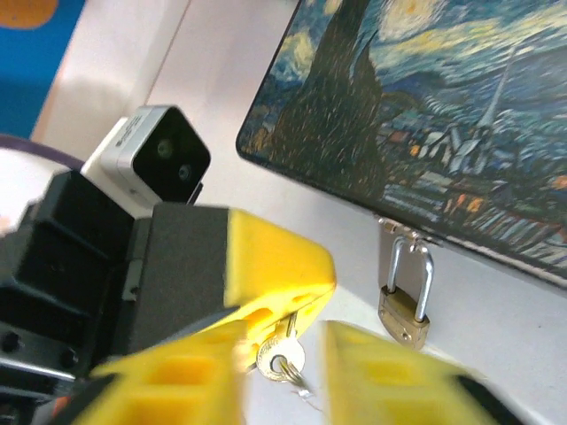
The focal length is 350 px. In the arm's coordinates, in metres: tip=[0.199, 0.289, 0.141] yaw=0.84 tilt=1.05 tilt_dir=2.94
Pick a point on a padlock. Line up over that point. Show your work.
Padlock: at (405, 317)
Where the gripper would land: (447, 344)
Gap right in the image ~ -0.011 m
Gap up in the image ~ 0.013 m
Image right, in the arm's axes = (cos(yaw), sin(yaw)) = (cos(0.84), sin(0.84)) = (0.667, 0.745)
Image up, in the arm's axes = (-sin(yaw), cos(yaw)) = (-0.745, 0.667)
Move = gap right * image right + gap up * image up = -0.011 * (0.667, 0.745) + 0.013 * (-0.745, 0.667) = (-0.017, 0.000) m
New position = tip + move = (0.199, 0.289) + (-0.017, 0.000) = (0.182, 0.289) m
Distance to move = sqrt((-0.017)**2 + 0.000**2) = 0.017 m
Already lined up (within 0.02 m)? 0.017 < 0.02, so yes
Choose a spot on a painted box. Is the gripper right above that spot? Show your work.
Painted box: at (425, 116)
Where the gripper would land: (447, 344)
Gap right in the image ~ 0.033 m, ignoring height (the point only appears left of the landing spot because of the viewpoint)
Gap up in the image ~ 0.080 m
Image right, in the arm's axes = (cos(yaw), sin(yaw)) = (cos(0.84), sin(0.84)) = (0.667, 0.745)
Image up, in the arm's axes = (-sin(yaw), cos(yaw)) = (-0.745, 0.667)
Move = gap right * image right + gap up * image up = 0.033 * (0.667, 0.745) + 0.080 * (-0.745, 0.667) = (-0.038, 0.078) m
New position = tip + move = (0.199, 0.289) + (-0.038, 0.078) = (0.161, 0.367) m
Distance to move = sqrt((-0.038)**2 + 0.078**2) = 0.087 m
Lined up (within 0.02 m)? 0.087 >= 0.02, so no
